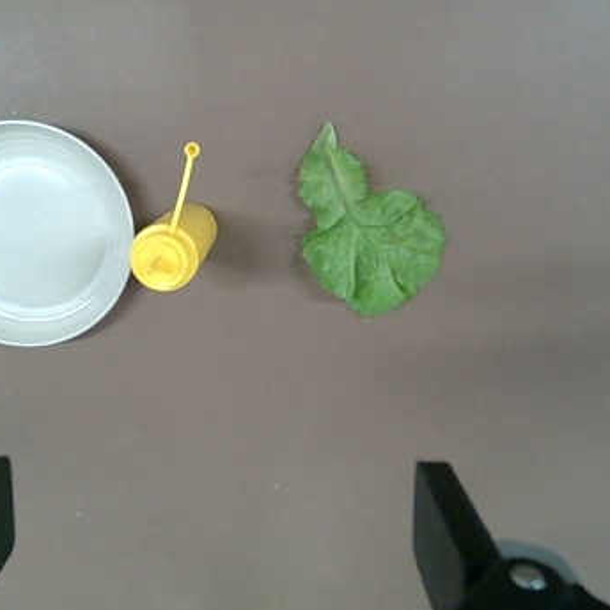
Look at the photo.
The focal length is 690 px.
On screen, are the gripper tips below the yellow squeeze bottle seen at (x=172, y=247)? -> Yes.
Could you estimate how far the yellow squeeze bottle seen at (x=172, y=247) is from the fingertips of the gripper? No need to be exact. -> I estimate 30 centimeters.
